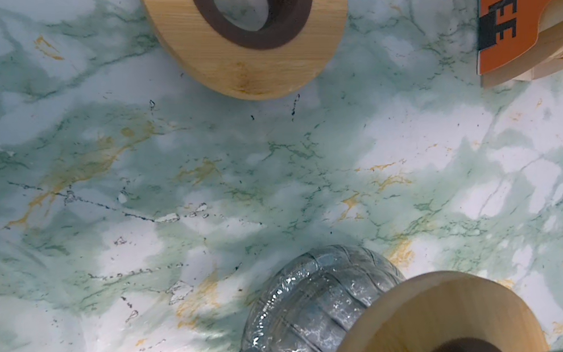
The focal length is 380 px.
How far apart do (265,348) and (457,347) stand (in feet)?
0.303

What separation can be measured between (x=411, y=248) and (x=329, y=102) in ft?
0.341

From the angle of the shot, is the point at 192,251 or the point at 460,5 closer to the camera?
the point at 192,251

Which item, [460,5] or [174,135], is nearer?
[174,135]

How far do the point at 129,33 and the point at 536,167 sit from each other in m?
0.287

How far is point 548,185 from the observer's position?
28.4cm

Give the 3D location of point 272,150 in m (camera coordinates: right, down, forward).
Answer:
(-0.004, -0.013, 0.216)

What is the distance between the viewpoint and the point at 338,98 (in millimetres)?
230

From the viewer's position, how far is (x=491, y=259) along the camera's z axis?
265 mm

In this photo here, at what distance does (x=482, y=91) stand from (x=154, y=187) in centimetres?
22.4

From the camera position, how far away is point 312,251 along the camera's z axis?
8.19 inches

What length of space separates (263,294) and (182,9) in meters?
0.131

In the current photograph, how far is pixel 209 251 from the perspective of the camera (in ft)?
0.670

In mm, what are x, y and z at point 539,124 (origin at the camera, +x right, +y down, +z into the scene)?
(199, -37, 282)

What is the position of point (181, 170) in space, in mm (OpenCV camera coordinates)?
(-50, -2, 201)

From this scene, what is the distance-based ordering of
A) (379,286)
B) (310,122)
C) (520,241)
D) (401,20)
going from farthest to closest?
(520,241) → (401,20) → (310,122) → (379,286)

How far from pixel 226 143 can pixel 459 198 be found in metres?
0.163

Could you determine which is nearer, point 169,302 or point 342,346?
point 342,346

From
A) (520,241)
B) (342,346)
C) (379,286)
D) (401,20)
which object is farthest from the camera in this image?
(520,241)

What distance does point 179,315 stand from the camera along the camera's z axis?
0.198m

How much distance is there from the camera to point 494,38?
0.252 metres

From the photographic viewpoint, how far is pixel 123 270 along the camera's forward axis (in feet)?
0.627

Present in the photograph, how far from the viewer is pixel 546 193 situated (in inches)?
11.14
